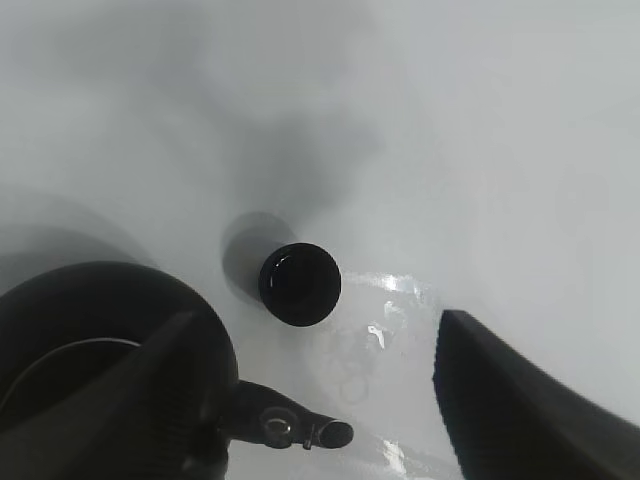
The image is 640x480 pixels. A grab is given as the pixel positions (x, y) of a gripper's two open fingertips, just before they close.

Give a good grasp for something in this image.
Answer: [[288, 341], [298, 228]]

